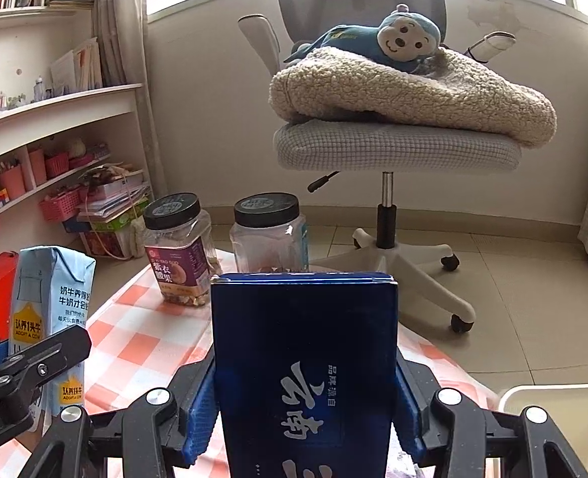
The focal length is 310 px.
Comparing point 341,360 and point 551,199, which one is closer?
point 341,360

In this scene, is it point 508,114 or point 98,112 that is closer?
point 508,114

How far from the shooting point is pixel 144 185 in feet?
4.270

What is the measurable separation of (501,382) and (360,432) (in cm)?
69.4

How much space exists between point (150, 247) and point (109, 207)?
865 millimetres

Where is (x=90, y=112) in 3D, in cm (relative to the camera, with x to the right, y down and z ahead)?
(-78.9, -50.4, 93.7)

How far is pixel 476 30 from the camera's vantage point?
0.836m

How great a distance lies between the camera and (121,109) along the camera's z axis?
1109mm

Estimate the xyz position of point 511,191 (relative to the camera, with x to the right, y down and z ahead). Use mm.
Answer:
(917, -219, 1070)

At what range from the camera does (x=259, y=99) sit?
1173mm

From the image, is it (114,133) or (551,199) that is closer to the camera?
(551,199)

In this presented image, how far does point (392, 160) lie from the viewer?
0.446 m

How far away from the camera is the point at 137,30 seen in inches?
39.73

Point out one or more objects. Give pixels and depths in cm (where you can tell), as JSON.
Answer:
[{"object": "plain jar", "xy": [268, 234], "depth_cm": 41.2}, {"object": "blue plush monkey", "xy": [386, 41], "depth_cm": 45.0}, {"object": "dark blue box", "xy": [306, 395], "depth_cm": 8.6}, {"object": "white bin", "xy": [572, 441]}, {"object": "office chair", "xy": [399, 144], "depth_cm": 43.2}]

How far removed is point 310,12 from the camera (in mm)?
750

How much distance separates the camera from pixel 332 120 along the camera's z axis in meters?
0.510

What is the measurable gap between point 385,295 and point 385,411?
0.124 feet
